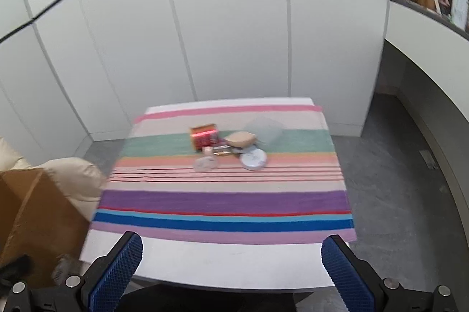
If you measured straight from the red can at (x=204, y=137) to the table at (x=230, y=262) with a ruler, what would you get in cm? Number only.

27.6

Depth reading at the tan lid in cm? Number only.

48.0

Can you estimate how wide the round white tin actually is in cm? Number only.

5.9

